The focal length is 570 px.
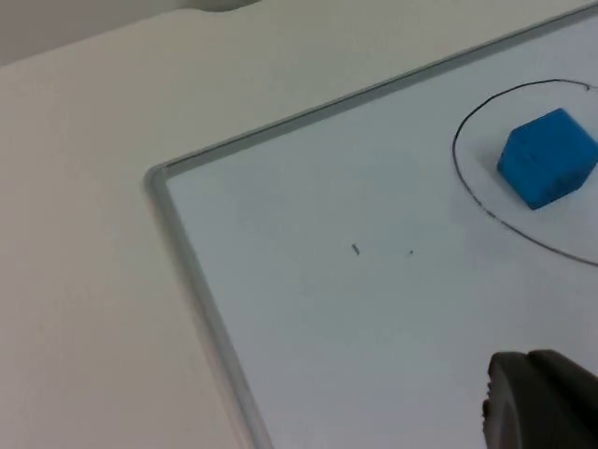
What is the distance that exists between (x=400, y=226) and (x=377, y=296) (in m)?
0.065

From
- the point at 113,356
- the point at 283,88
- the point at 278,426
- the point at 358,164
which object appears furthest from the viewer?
the point at 283,88

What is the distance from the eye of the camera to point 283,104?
1.781 ft

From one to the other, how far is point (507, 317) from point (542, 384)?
344 millimetres

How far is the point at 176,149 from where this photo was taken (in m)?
0.521

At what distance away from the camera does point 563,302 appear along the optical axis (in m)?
0.429

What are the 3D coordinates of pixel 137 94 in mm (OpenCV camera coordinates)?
(-160, -136, 558)

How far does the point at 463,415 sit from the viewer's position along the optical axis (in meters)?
0.392

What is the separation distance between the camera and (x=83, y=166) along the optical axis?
0.517 meters

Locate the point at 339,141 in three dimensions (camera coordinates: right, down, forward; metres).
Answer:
(0.033, -0.083, 0.514)

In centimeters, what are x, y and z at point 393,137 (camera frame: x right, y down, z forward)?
(8.2, -8.7, 51.4)

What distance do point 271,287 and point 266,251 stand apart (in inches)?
1.29

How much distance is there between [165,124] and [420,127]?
23.5 centimetres

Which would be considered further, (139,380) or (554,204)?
(554,204)

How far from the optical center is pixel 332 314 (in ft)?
1.421

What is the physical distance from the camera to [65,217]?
1.606ft

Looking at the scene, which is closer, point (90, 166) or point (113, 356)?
point (113, 356)

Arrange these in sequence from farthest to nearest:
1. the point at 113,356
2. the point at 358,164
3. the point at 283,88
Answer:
the point at 283,88, the point at 358,164, the point at 113,356

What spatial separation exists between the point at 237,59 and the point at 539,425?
1.768ft

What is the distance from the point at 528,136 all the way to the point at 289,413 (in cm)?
27.3

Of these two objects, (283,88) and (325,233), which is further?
(283,88)

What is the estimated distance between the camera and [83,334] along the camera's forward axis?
43.6 cm

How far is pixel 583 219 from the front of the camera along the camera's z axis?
0.463 meters
